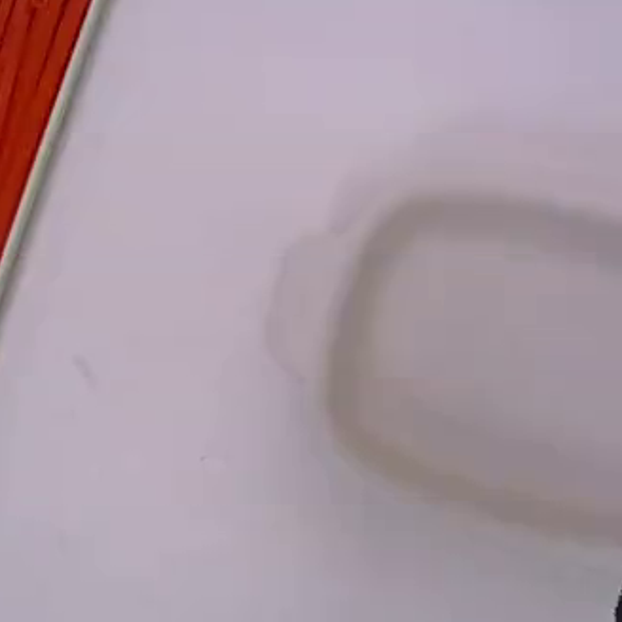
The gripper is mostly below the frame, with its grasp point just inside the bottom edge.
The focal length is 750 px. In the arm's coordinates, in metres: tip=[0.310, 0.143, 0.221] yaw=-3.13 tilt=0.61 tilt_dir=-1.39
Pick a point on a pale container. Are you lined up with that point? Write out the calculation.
Pale container: pixel (547, 365)
Spot straight below the gripper: (333, 477)
Offset right in the image ≈ 0.099 m
Offset up in the image ≈ 0.051 m
Image right, in the arm's axes = (cos(yaw), sin(yaw)) = (cos(-3.13), sin(-3.13)) = (-1.000, -0.012)
Image up, in the arm's axes = (-sin(yaw), cos(yaw)) = (0.012, -1.000)
Move = offset right × image right + offset up × image up = 0.099 × (-1.000, -0.012) + 0.051 × (0.012, -1.000) = (-0.098, -0.052) m
Goal = tip + move = (0.310, 0.143) + (-0.098, -0.052) = (0.212, 0.091) m
Length of the move = √((-0.098)² + (-0.052)²) = 0.111 m
Lined up (within 0.02 m)? 0.111 ≥ 0.02, so no
